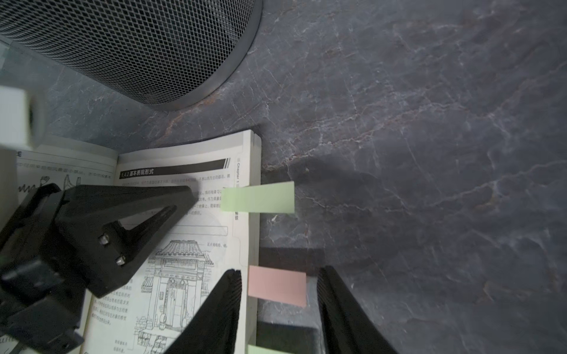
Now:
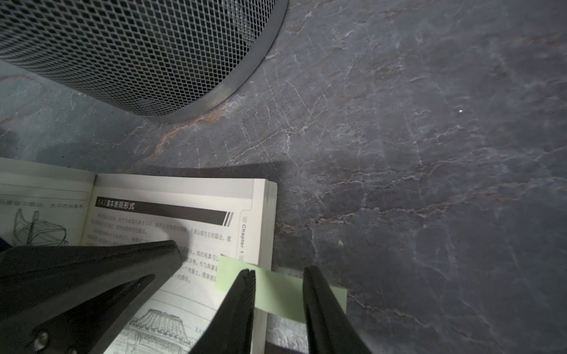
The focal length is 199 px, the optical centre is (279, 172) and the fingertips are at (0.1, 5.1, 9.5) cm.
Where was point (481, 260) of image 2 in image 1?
[394, 161]
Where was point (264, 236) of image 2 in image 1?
[252, 168]
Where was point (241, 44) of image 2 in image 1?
[228, 43]
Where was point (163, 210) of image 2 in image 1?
[176, 170]
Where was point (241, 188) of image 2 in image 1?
[234, 140]
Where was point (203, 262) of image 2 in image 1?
[210, 197]
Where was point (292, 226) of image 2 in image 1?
[273, 165]
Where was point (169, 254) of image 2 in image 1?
[186, 191]
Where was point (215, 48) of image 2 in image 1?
[210, 45]
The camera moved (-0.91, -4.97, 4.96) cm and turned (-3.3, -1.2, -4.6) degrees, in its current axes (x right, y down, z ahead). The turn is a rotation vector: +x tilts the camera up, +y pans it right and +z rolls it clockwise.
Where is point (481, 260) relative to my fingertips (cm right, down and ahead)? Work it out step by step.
Match in image 1: (394, 161)
Lens distortion: small
With the camera's turn undone = (394, 161) rotated by (3.3, 1.2, 4.6) degrees = (401, 159)
Disparity in y = 159 - 260 = -101 px
Pixels from centre = 159 - 172 = -13 px
Depth = (focal length * move down - pixels from centre * move ahead) / disparity = (199 * (-4.97) - (-13) * 4.96) / (-101) = (-989.03 - (-64.48)) / (-101) = -924.55 / (-101) = 9.2 cm
Right of the camera ≈ 9.4 cm
Down from the camera ≈ 3.8 cm
Offset = (right, down, depth) - fingertips = (9.4, 3.8, 9.2) - (0.1, 5.1, 9.5) = (9.3, -1.3, -0.3) cm
Between the fingers? no
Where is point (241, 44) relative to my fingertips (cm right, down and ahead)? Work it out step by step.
Match in image 1: (228, 43)
Lens distortion: small, but non-square pixels can throw off triangulation
Estimated depth ≈ 14.5 cm
Right of the camera ≈ -2.8 cm
Down from the camera ≈ -8.7 cm
Offset = (right, down, depth) - fingertips = (-2.8, -8.7, 14.5) - (0.1, 5.1, 9.5) = (-2.9, -13.8, 5.0) cm
Between the fingers? no
